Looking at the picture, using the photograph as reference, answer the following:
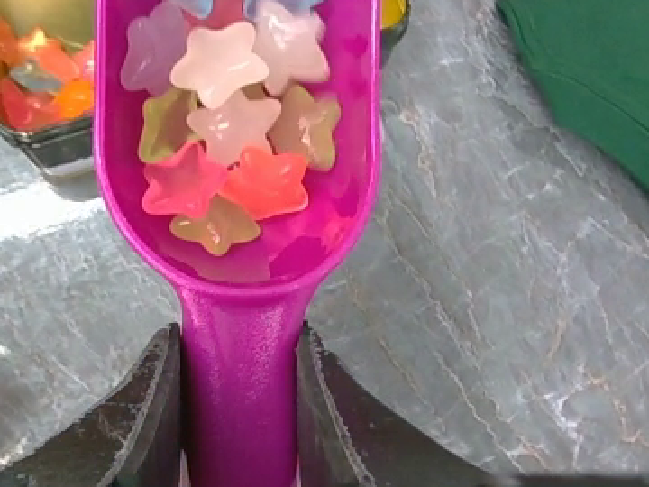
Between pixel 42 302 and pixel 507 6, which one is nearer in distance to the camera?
pixel 42 302

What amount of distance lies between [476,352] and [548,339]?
0.119 feet

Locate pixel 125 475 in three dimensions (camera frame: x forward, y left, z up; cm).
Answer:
(7.7, 2.2, -2.6)

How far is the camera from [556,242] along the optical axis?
355 millimetres

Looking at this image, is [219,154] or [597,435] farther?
[597,435]

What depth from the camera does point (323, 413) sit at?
0.331 ft

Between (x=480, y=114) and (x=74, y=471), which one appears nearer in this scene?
(x=74, y=471)

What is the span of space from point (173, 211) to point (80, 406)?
20.5 centimetres

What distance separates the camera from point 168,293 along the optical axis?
31.8cm

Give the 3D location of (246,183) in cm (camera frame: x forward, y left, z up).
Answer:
(13.4, 1.5, 1.1)

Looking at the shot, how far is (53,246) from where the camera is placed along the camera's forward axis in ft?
1.021

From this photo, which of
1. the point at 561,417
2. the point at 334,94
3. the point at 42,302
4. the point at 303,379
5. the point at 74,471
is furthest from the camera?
the point at 561,417

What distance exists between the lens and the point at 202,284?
125 mm

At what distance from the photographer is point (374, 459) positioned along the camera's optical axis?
8.5 cm

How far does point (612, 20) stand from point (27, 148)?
0.915 ft

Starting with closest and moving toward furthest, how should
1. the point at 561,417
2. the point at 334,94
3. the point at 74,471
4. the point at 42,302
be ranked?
the point at 74,471, the point at 334,94, the point at 42,302, the point at 561,417

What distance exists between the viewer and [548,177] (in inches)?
14.15

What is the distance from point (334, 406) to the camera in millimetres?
103

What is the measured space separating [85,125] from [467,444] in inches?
8.68

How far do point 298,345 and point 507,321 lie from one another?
0.228 meters

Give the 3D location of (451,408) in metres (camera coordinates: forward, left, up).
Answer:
(0.333, -0.058, -0.077)

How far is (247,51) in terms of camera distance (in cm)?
13.7

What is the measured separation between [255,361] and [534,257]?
250 mm
